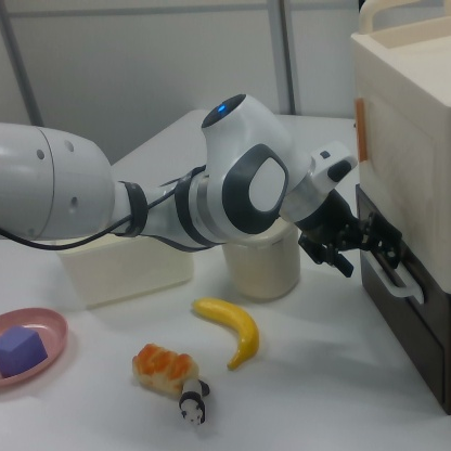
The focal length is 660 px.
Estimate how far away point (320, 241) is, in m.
0.915
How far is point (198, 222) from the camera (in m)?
0.800
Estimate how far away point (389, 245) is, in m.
0.910
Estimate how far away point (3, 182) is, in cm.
56.9
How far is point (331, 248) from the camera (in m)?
0.955
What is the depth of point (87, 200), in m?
0.619
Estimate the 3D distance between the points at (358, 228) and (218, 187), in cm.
24.0
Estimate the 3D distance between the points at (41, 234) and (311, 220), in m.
0.383
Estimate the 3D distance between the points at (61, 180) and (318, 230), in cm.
39.6
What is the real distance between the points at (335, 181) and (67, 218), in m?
0.381
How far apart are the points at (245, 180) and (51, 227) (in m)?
0.239
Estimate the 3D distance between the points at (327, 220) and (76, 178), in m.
0.383
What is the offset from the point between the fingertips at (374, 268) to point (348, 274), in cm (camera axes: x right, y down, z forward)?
-3.7, 1.0, 2.4
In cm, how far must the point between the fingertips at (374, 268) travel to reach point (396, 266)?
5.1
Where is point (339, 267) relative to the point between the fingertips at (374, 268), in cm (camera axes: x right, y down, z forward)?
-5.1, -0.2, 1.2
